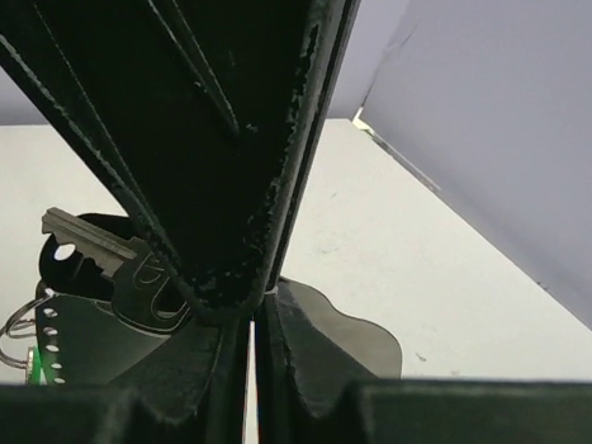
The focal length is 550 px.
the point at x=572, y=296 depth from viewpoint = 76.8 cm
depth offset the point at x=503, y=36 relative to the point at x=306, y=390 = 71.9 cm
the point at x=3, y=143 camera range = 60.3 cm
which nearer the point at x=344, y=251 vs the point at x=179, y=387 = the point at x=179, y=387
